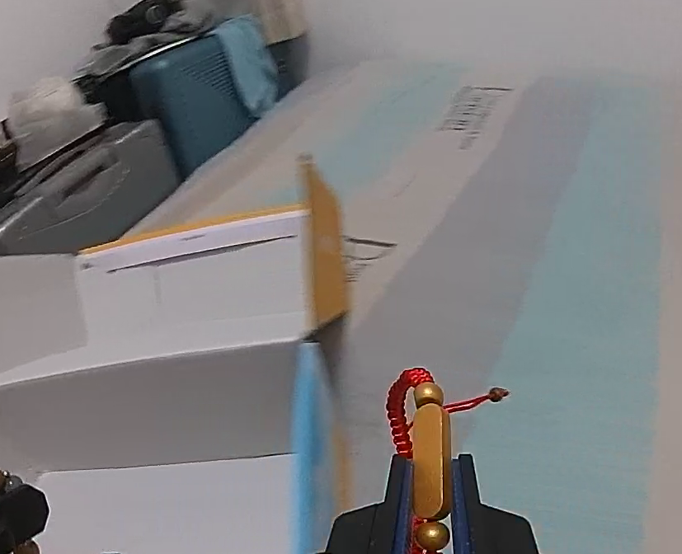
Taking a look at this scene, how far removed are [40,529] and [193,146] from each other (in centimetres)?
104.9

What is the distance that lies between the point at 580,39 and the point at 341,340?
94.4 centimetres

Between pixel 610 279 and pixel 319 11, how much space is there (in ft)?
3.625

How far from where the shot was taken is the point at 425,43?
1183 millimetres

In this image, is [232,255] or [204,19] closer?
[232,255]

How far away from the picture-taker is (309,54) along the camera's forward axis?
135.3cm

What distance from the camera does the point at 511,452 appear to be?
0.358 metres

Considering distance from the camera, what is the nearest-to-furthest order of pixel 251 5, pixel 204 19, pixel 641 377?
pixel 641 377 < pixel 204 19 < pixel 251 5

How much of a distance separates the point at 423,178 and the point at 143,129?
59.8 centimetres

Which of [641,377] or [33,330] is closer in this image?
[641,377]

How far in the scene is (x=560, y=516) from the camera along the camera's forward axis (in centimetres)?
30.1

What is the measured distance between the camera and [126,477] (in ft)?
1.352

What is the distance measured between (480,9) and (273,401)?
1.079 metres

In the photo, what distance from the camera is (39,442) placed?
1.327ft

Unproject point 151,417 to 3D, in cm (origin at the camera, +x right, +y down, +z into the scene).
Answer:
(-15.6, 10.6, 38.0)

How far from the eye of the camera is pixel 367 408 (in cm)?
42.9

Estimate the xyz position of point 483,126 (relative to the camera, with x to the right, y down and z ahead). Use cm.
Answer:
(25.8, -29.0, 90.8)

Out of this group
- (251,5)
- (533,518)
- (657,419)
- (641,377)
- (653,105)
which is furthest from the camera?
(251,5)

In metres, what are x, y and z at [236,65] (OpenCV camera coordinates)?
(-0.269, -0.513, 1.148)

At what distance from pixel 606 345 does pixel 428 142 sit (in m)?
0.570

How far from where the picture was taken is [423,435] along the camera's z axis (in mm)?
119

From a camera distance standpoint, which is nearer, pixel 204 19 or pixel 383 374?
pixel 383 374

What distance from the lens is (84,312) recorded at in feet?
1.959
